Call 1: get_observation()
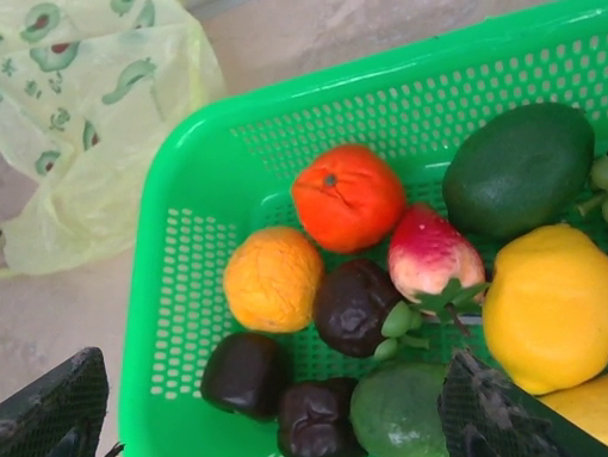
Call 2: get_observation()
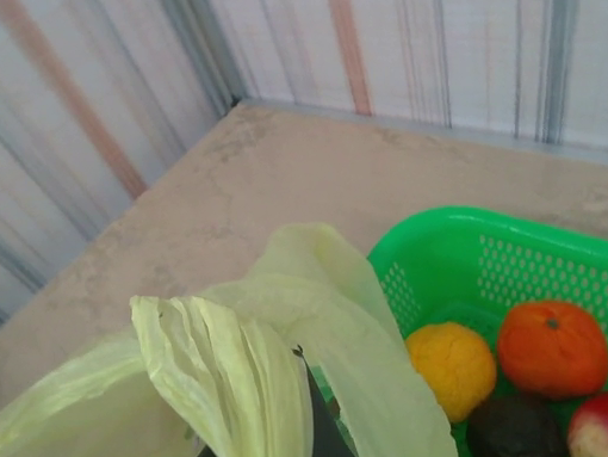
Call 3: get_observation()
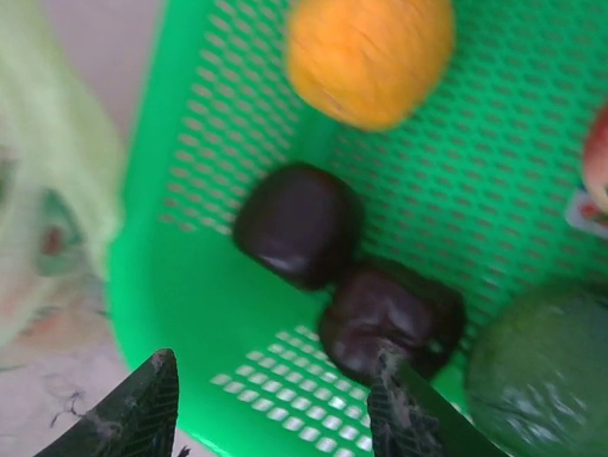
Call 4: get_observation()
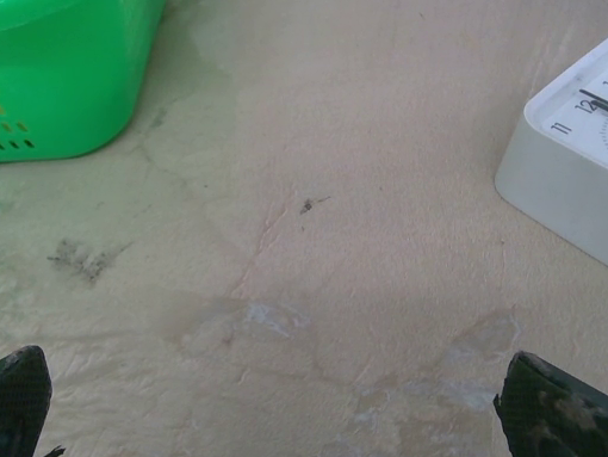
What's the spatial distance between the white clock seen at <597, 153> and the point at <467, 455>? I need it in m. around 0.12 m
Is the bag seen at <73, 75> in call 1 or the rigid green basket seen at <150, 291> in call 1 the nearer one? the rigid green basket
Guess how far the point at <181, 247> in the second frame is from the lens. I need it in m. around 0.62 m
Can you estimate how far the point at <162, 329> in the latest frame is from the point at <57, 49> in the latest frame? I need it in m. around 0.11 m
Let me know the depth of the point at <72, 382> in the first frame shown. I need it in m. around 0.08 m
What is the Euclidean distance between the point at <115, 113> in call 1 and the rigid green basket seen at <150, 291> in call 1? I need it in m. around 0.16 m
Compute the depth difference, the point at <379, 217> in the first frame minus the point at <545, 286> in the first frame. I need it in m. around 0.06 m
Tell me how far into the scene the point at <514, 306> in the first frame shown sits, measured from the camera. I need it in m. around 0.25 m
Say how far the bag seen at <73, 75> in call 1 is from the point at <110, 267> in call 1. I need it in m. around 0.19 m
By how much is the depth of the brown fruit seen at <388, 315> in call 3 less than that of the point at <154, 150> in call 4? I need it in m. 0.04 m
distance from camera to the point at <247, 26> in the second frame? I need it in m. around 0.76 m
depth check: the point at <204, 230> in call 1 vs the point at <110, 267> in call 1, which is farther the point at <110, 267> in call 1
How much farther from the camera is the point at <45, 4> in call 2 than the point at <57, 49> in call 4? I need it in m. 0.45 m
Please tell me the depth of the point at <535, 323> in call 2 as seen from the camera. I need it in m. around 0.35 m
